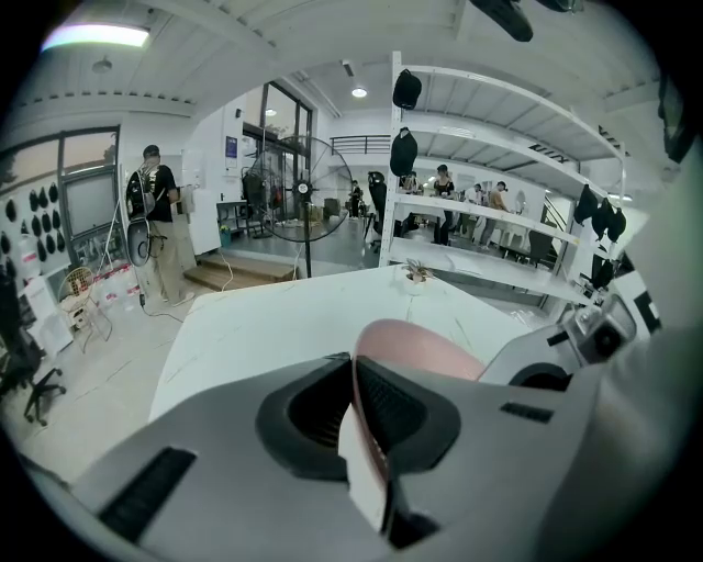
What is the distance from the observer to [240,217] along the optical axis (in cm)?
304.1

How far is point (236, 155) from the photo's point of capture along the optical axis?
2.605 meters

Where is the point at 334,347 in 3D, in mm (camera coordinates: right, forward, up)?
(-26, 252, -112)

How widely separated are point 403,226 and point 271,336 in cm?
196.6

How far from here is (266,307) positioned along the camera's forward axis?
1.079 feet

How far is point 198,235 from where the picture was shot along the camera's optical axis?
1.977 m

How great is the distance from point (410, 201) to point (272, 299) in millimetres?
877

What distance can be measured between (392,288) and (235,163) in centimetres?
414.1

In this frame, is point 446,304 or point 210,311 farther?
point 446,304

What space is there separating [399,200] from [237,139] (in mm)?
3964

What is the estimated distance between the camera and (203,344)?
217mm

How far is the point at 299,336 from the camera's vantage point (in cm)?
26.7

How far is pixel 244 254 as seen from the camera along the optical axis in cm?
224.2

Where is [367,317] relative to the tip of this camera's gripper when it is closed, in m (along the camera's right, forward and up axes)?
(0.025, 0.214, -0.028)

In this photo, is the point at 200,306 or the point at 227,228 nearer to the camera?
the point at 200,306

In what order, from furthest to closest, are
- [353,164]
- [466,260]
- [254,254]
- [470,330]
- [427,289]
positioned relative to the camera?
[353,164] → [254,254] → [466,260] → [427,289] → [470,330]

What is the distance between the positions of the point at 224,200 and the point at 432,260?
370.2 cm

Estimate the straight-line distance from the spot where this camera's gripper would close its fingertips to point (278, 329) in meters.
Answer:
0.220

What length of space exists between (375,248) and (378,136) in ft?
17.457

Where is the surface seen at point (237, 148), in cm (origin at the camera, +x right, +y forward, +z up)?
(-239.4, 256.9, 273.4)

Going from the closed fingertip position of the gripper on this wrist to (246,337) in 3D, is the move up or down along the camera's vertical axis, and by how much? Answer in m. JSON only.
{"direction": "down", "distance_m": 0.051}

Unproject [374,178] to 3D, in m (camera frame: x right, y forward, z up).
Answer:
(0.294, 1.911, 1.259)

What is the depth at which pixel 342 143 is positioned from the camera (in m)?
5.676

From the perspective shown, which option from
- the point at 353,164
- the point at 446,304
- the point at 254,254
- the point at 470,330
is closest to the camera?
the point at 470,330

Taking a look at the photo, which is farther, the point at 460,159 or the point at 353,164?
the point at 353,164

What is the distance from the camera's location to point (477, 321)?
0.309 meters

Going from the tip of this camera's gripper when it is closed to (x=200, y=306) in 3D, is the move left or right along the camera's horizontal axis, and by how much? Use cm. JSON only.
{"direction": "left", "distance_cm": 35.2}
